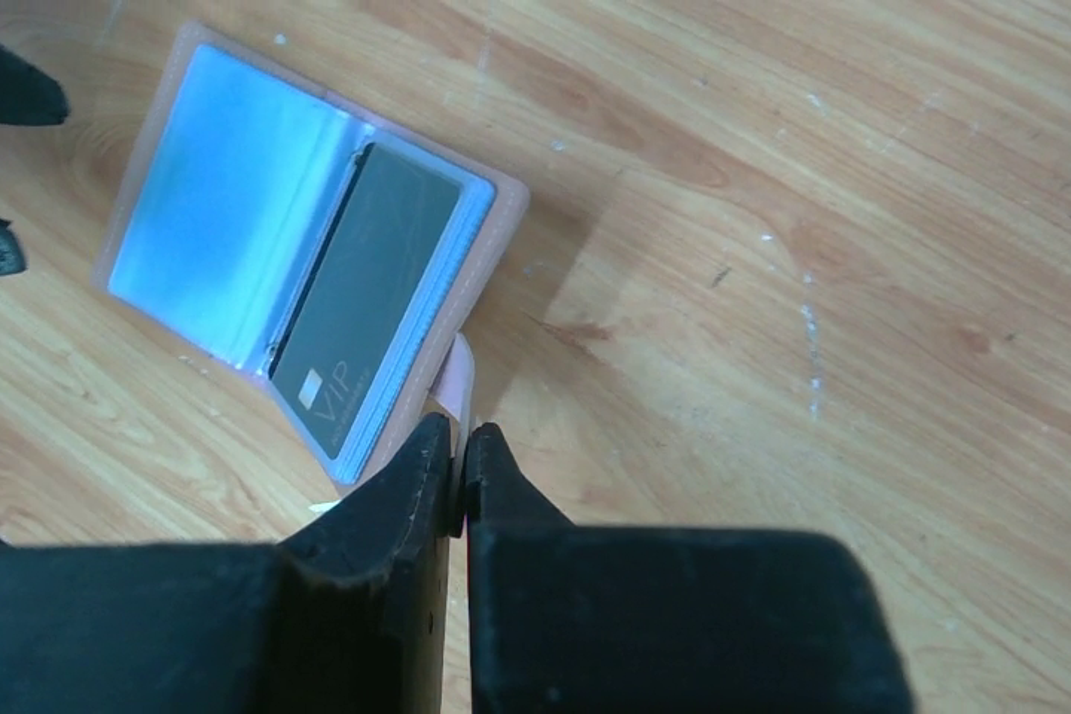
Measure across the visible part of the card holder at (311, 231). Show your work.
True size ≈ 9.9 cm
Opposite edges: (233, 368), (362, 107)
Size in the image = sqrt((362 - 233)^2 + (368 - 107)^2) = 291 px
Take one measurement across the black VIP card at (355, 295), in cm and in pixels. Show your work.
True size ≈ 8.4 cm
Opposite edges: (300, 419), (415, 162)
Size in the image = sqrt((415 - 300)^2 + (419 - 162)^2) = 282 px
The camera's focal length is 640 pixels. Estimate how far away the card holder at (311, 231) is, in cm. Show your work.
Distance = focal length * true size / size in the image = 640 * 9.9 / 291 = 21.8 cm
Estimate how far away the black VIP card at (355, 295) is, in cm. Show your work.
Distance = focal length * true size / size in the image = 640 * 8.4 / 282 = 19.1 cm
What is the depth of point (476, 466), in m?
0.112
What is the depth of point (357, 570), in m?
0.069
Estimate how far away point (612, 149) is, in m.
0.197
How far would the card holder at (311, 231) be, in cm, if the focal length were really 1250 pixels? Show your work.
Distance = focal length * true size / size in the image = 1250 * 9.9 / 291 = 42.5 cm
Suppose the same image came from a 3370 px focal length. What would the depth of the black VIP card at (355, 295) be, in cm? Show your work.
Distance = focal length * true size / size in the image = 3370 * 8.4 / 282 = 100.4 cm
